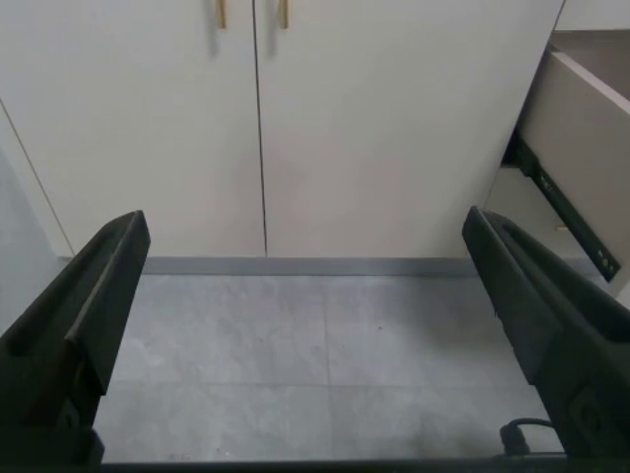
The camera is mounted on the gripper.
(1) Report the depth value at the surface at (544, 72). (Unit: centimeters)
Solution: Somewhere near 67.8 centimeters.
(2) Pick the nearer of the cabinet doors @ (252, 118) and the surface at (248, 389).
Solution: The cabinet doors @ (252, 118), I think.
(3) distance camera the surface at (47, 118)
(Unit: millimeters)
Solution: Looks like 650 millimeters.
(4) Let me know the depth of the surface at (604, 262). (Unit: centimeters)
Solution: Estimated at 55.5 centimeters.
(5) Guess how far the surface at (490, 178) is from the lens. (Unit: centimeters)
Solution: I'd estimate 79.4 centimeters.
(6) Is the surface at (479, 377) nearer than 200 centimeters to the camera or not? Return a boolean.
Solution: true
